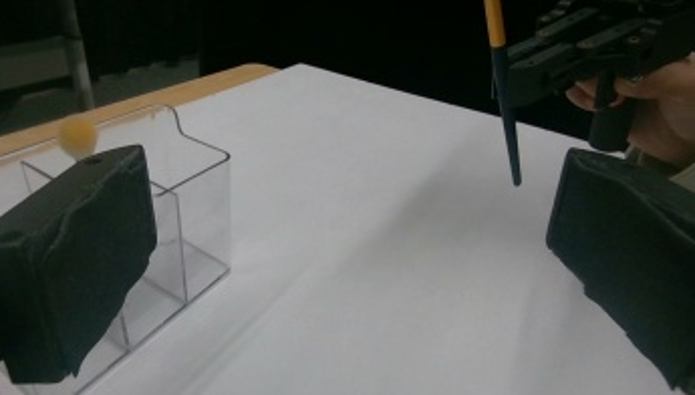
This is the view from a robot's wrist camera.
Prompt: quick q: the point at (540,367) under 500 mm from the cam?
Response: Yep.

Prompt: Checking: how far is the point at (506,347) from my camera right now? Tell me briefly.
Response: Maybe 268 mm.

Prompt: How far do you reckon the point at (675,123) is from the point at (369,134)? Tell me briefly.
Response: 282 mm

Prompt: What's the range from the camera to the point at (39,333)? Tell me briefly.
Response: Roughly 60 mm from the viewpoint.

